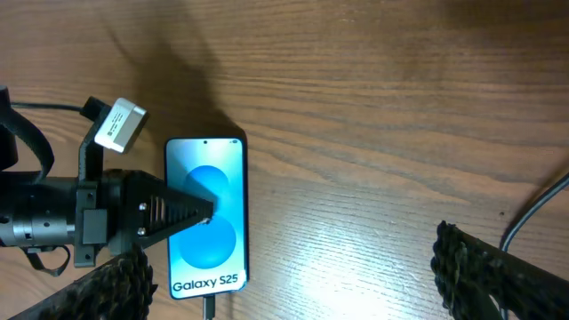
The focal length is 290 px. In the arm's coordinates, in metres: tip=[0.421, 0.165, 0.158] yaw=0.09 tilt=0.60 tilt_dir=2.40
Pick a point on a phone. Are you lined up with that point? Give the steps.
Phone: at (206, 160)
Spot straight below the gripper: (365, 200)
Offset right in the image ≈ -0.144 m
Offset up in the image ≈ 0.033 m
Image right, in the arm's axes = (cos(yaw), sin(yaw)) = (cos(0.09), sin(0.09)) = (0.996, 0.090)
Image up, in the arm's axes = (-sin(yaw), cos(yaw)) = (-0.090, 0.996)
Move = offset right * image right + offset up * image up = -0.144 * (0.996, 0.090) + 0.033 * (-0.090, 0.996) = (-0.146, 0.020) m
New position = tip + move = (0.421, 0.165) + (-0.146, 0.020) = (0.275, 0.185) m
Distance to move = sqrt((-0.146)^2 + 0.020^2) = 0.147 m
Lined up (within 0.02 m)? 0.147 >= 0.02, so no
